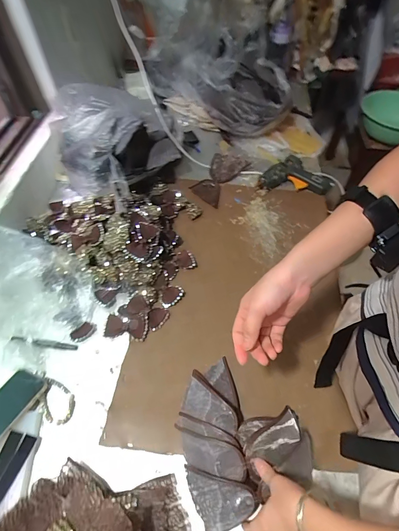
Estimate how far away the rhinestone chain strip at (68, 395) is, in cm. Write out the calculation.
Opposite edges: (58, 381), (57, 425)
True span ≈ 8.4 cm
Span in the image = √((58 − 57)² + (425 − 381)²) = 44 px
Focal length ≈ 310 px
Depth = focal length × true span / span in the image = 310 × 8.4 / 44 = 59.2 cm
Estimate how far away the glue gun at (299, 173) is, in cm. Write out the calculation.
Opposite edges: (258, 178), (332, 185)
True span ≈ 21.6 cm
Span in the image = √((332 − 258)² + (185 − 178)²) = 74 px
Depth = focal length × true span / span in the image = 310 × 21.6 / 74 = 90.5 cm
